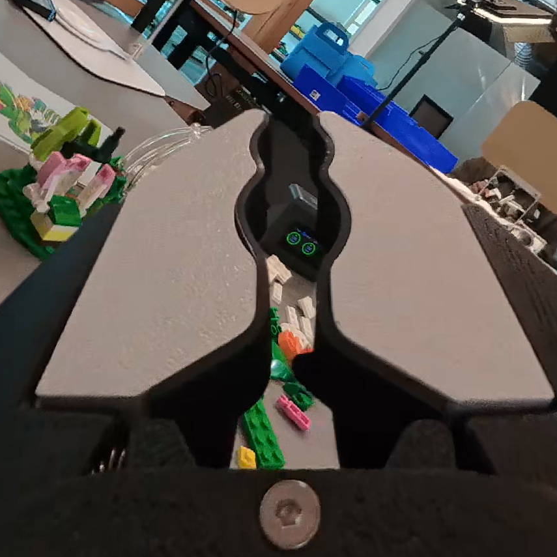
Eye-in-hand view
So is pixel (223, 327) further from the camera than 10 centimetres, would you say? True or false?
false
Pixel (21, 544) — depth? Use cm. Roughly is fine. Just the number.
6
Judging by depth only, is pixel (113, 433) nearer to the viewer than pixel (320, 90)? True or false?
true
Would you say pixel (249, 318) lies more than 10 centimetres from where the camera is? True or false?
false
